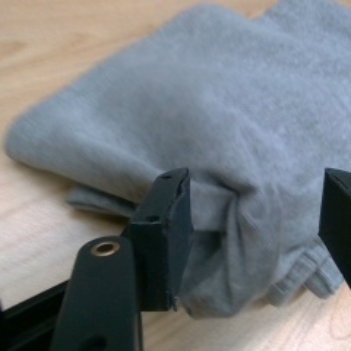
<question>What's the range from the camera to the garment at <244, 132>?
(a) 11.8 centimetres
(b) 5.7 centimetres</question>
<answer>(a) 11.8 centimetres</answer>
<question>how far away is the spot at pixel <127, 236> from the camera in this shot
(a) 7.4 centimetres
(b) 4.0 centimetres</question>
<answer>(a) 7.4 centimetres</answer>
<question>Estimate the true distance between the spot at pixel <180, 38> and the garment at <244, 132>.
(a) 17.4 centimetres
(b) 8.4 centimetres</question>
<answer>(b) 8.4 centimetres</answer>
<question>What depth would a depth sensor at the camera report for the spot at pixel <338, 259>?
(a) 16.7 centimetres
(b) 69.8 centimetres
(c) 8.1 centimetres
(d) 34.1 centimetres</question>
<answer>(c) 8.1 centimetres</answer>
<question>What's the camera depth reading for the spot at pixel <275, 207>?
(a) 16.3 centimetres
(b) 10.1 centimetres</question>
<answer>(b) 10.1 centimetres</answer>
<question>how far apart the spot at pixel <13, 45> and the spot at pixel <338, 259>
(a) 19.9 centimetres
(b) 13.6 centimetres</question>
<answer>(a) 19.9 centimetres</answer>
